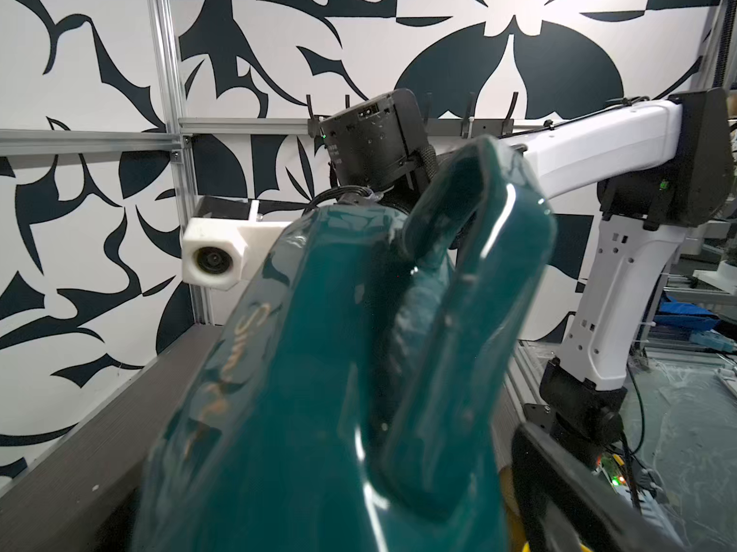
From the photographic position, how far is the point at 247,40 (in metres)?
0.64

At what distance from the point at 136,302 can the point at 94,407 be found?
194 millimetres

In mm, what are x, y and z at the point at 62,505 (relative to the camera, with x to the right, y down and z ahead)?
(-388, 272, 394)

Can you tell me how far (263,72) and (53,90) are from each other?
1.172 ft

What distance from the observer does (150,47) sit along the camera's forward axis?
0.62m

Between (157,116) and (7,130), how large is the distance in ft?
1.04

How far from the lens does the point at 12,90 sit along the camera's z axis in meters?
0.40

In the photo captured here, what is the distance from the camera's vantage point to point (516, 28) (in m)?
0.58

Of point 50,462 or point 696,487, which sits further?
point 696,487

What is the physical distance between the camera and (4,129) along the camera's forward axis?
15.15 inches

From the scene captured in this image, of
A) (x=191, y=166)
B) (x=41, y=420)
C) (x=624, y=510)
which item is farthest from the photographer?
(x=191, y=166)

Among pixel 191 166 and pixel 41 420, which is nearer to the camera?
pixel 41 420

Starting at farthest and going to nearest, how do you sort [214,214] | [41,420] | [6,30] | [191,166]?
[191,166], [41,420], [6,30], [214,214]

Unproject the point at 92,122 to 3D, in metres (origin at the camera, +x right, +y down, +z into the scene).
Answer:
(-0.478, -0.249, 0.516)

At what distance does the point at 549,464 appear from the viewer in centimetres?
8.1

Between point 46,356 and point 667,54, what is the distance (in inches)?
44.64

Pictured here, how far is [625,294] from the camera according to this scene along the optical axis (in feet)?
1.19

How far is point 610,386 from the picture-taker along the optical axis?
1.336 feet

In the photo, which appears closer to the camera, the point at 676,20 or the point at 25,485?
the point at 25,485

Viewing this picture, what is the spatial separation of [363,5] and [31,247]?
0.68m

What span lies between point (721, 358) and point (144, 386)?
1.22 metres

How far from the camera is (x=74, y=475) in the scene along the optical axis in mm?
430

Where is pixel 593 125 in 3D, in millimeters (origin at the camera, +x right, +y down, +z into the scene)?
(185, -117, 273)
